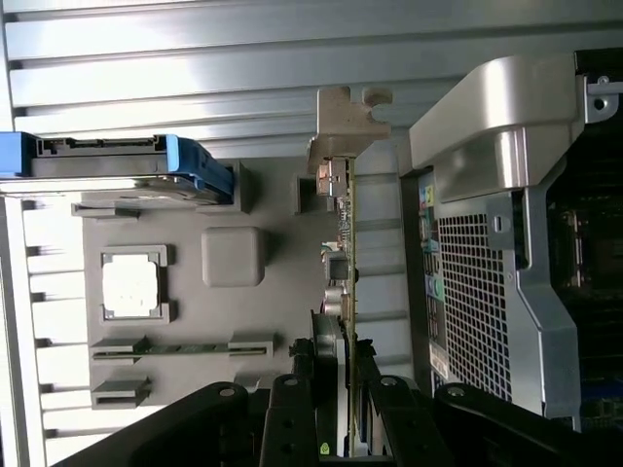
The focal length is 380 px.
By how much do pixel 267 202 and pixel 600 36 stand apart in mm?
320

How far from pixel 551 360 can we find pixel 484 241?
7.0cm

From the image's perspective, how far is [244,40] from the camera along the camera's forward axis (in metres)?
0.326

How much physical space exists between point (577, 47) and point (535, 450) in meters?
0.373

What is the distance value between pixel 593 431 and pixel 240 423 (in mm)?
358

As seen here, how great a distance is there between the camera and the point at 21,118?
327 mm

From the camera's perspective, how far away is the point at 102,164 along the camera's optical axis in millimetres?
173

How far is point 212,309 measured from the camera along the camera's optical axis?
324mm

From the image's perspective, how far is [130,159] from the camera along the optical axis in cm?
17.3

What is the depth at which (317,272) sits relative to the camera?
32.6 cm

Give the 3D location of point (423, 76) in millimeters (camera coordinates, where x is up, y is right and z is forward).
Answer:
(140, 98, 328)

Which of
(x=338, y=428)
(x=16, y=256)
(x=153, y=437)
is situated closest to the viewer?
(x=153, y=437)

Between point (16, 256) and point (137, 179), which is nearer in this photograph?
point (137, 179)

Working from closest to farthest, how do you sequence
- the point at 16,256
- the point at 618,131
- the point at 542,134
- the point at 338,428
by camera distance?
the point at 338,428 → the point at 542,134 → the point at 618,131 → the point at 16,256

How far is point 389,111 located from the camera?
0.328 metres

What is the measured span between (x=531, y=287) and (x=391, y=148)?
7.27 inches

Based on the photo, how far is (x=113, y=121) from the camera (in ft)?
1.074

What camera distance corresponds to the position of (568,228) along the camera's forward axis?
1.022 ft

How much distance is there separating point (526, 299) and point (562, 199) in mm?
185

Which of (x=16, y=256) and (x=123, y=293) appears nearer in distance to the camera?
(x=123, y=293)

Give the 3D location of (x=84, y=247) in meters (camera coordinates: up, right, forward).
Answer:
(-0.008, -0.190, 0.320)

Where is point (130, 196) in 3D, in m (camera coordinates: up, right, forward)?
(0.023, -0.099, 0.211)
